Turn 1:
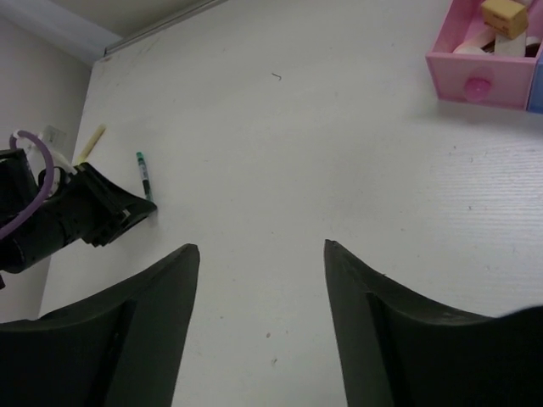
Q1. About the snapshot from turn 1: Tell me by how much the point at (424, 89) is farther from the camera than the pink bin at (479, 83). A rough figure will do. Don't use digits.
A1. seven centimetres

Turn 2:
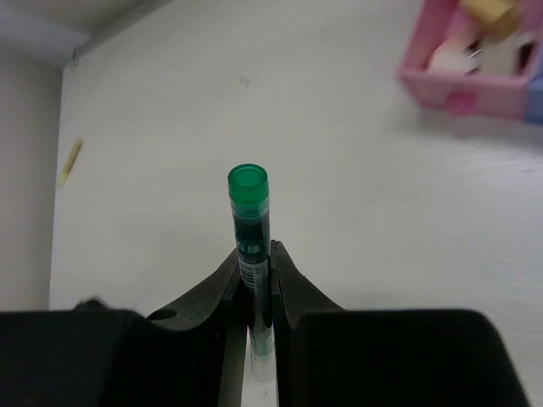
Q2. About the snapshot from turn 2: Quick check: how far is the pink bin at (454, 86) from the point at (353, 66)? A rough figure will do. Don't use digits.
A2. thirteen centimetres

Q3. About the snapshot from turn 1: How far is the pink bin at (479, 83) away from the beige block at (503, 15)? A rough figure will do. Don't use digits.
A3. five centimetres

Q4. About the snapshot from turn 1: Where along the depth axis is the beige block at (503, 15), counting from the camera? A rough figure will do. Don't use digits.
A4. twenty-five centimetres

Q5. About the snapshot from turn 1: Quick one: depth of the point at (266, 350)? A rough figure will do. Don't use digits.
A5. thirty-seven centimetres

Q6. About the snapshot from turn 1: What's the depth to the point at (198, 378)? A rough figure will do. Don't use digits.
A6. forty-one centimetres

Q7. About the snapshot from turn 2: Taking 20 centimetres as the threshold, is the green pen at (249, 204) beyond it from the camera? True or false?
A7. false

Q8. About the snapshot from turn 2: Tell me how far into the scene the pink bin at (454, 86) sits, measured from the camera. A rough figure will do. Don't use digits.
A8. twenty-one centimetres

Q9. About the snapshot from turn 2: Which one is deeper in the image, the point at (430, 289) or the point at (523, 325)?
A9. the point at (430, 289)

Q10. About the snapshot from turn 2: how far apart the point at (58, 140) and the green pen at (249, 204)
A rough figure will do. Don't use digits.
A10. eighty-four centimetres

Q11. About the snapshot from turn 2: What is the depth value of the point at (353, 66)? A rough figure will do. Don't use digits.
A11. thirty-two centimetres

